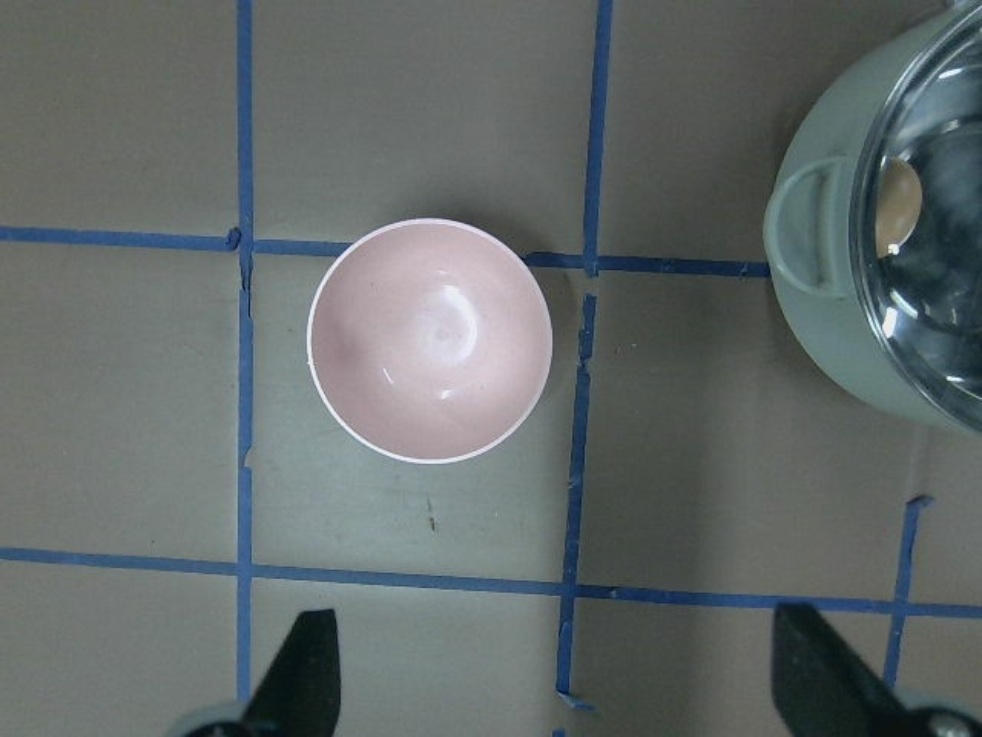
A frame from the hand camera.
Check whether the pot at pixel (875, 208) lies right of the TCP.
Yep.
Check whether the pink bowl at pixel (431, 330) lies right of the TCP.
Nope.
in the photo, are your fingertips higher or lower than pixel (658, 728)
The fingertips are higher in the photo.
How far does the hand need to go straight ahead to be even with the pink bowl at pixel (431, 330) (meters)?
Approx. 0.333 meters.
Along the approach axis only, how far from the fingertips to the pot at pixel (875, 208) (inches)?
Still 8.2 inches.
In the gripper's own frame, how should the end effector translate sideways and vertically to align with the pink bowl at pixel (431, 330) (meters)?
It's 0.058 meters to the left and 0.048 meters up.
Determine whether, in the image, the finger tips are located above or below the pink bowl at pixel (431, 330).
The finger tips appear below the pink bowl at pixel (431, 330) in the image.
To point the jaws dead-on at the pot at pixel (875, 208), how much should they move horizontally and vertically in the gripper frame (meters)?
The in-plane displacement from the gripper axis to the pot at pixel (875, 208) amounts to 0.174 meters to the right and 0.116 meters up.
